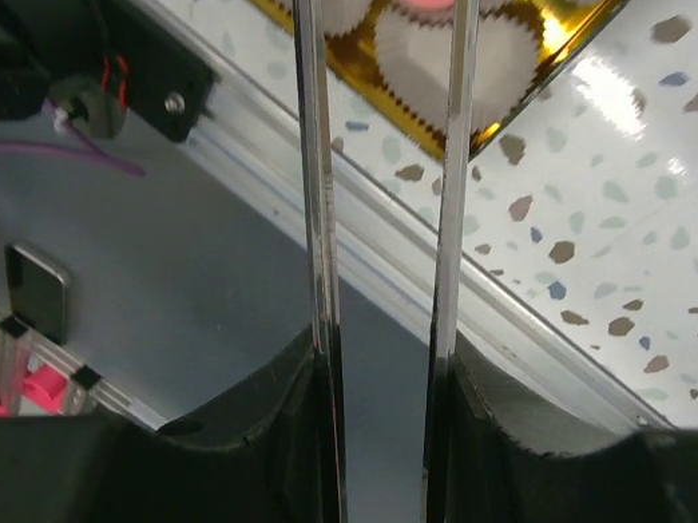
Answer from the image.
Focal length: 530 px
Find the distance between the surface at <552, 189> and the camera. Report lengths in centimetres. It's roughly 31.0 cm from the lens.
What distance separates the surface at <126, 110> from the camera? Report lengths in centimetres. Roughly 41.2 cm.
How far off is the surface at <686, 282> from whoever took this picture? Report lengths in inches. 12.1 in or so.
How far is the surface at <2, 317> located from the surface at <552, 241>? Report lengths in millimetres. Close to 692 mm.
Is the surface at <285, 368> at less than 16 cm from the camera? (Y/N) Y
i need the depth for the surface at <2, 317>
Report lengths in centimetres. Roughly 70.4 cm.
